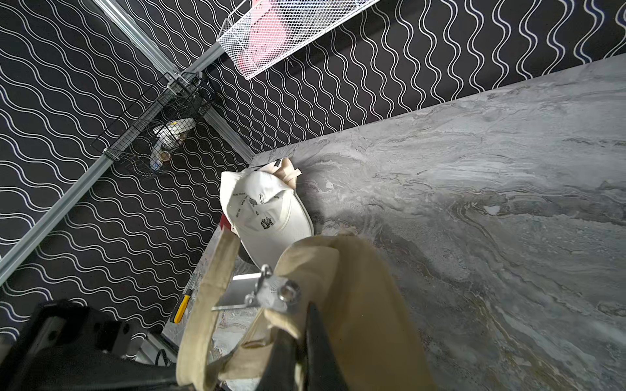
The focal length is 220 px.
In this image, the depth of point (x=224, y=189) is roughly 54.3 centimetres.
In this image, the depth of point (x=127, y=144) is roughly 68.0 centimetres.
In this image, the depth of point (x=387, y=67) is roughly 59.2 centimetres.
In this image, the depth of point (x=431, y=161) is roughly 49.7 centimetres.
In this image, the depth of point (x=81, y=375) is roughly 12.4 centimetres.
In this image, the depth of point (x=340, y=36) is roughly 56.8 centimetres.
The depth of point (x=177, y=46) is 74.0 centimetres.
Measured in 3D, the distance from point (x=127, y=144) to point (x=81, y=375) is 73.6 centimetres.
